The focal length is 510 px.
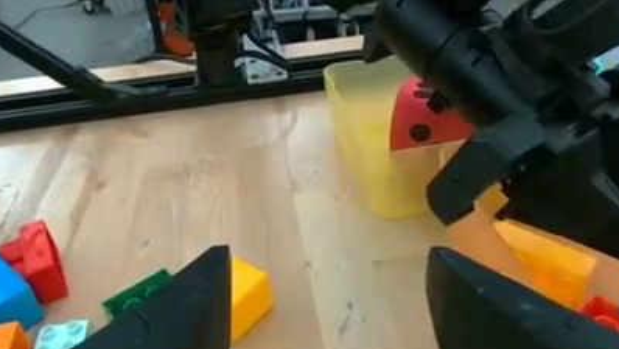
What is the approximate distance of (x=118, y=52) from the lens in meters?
2.806

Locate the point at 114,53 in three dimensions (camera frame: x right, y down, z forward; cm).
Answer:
(-110.1, -67.8, 278.7)

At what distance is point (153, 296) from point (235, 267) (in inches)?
9.99

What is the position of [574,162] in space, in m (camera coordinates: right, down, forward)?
(0.122, -0.005, 0.236)

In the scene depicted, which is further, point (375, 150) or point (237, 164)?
point (237, 164)

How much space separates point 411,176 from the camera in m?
0.381

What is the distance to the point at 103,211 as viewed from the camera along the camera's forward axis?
1.451 ft

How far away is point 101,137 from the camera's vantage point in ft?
1.846

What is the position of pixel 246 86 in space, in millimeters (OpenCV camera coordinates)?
(-77, -106, 610)

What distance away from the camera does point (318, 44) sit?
749 millimetres

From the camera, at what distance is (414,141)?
410 millimetres

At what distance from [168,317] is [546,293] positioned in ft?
0.998

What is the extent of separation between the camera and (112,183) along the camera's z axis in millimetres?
481

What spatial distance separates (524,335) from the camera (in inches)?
2.79

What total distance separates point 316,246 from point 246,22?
0.328 meters

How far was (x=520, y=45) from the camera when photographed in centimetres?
26.9

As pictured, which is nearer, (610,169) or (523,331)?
(523,331)

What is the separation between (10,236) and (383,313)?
12.68 inches

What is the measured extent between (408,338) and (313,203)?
0.505ft

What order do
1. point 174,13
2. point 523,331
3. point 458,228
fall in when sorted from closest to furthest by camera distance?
point 523,331 < point 458,228 < point 174,13

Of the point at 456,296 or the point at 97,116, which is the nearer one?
the point at 456,296

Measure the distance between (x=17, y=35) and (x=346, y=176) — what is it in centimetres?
40.3

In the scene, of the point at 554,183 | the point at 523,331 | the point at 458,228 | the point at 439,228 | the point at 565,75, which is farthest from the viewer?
the point at 439,228
